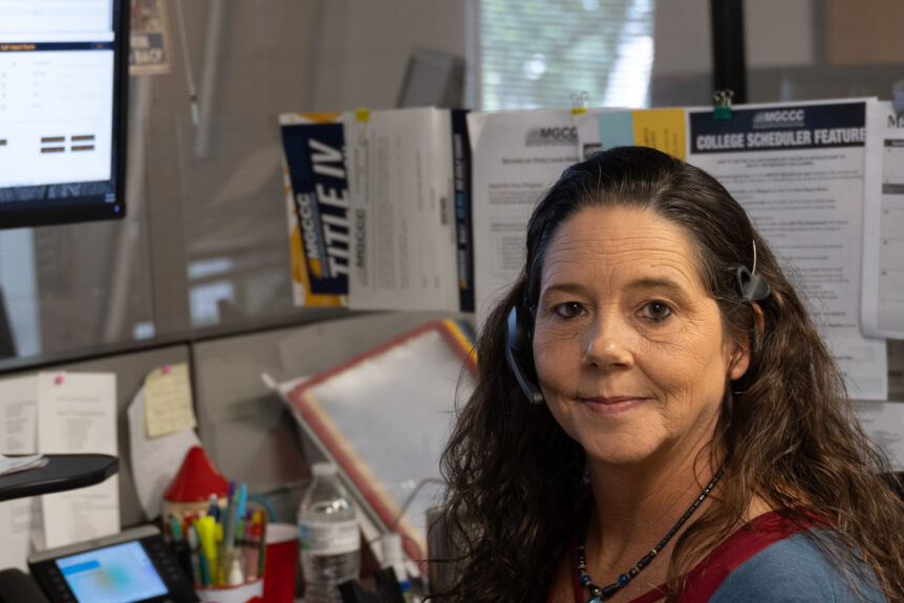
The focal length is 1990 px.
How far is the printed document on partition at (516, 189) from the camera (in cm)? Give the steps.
Opposite edges: (473, 114), (478, 326)
Actual size ≈ 24.3 cm
Size in pixels = √((478 − 473)² + (326 − 114)²) = 212 px
Depth = focal length × actual size ÷ size in pixels = 1990 × 24.3 ÷ 212 = 228.1 cm
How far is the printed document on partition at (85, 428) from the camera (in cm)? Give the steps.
Opposite edges: (76, 372), (80, 542)
Actual size ≈ 19.3 cm
Size in pixels = √((80 − 76)² + (542 − 372)²) = 170 px
Depth = focal length × actual size ÷ size in pixels = 1990 × 19.3 ÷ 170 = 225.9 cm
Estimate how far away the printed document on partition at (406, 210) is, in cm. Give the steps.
Opposite edges: (406, 108), (409, 309)
Actual size ≈ 23.8 cm
Size in pixels = √((409 − 406)² + (309 − 108)²) = 201 px
Depth = focal length × actual size ÷ size in pixels = 1990 × 23.8 ÷ 201 = 235.6 cm
